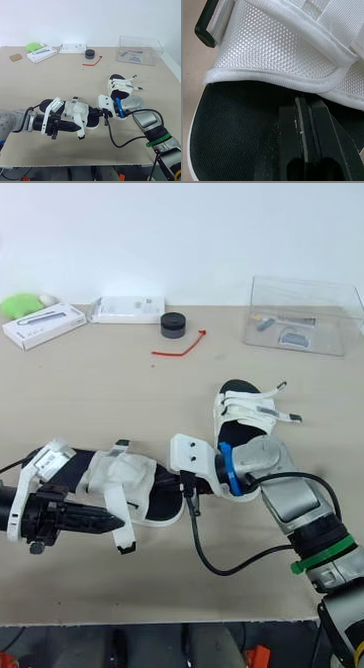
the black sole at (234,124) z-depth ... 93 mm
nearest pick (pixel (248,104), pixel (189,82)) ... pixel (248,104)
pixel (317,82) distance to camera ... 83 mm
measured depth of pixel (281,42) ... 83 mm
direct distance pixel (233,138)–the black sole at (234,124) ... 7 mm
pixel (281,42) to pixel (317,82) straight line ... 24 mm
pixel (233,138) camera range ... 92 mm
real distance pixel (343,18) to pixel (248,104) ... 63 mm
